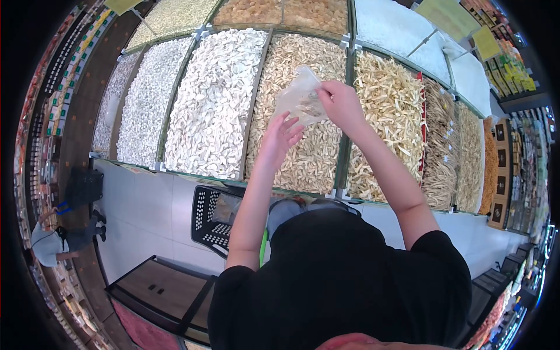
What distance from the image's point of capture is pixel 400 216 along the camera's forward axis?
359mm

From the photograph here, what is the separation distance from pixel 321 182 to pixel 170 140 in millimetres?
648

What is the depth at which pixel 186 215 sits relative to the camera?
4.807ft

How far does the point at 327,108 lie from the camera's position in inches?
13.61

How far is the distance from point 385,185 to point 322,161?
0.338m

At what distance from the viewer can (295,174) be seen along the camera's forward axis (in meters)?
0.660

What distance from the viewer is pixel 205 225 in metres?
1.131

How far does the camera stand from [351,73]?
0.714 meters

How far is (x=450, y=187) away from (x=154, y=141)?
1.531 metres

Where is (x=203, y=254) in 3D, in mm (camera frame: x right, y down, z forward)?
(-754, 641, 1387)

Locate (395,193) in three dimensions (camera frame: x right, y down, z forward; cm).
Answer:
(23.4, 2.5, 34.4)

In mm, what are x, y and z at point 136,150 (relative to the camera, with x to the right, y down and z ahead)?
(-732, -155, 627)

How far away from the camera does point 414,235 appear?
0.295 metres

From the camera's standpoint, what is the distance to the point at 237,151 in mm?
636

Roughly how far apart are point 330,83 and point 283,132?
20.3cm

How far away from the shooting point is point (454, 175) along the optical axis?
2.239ft
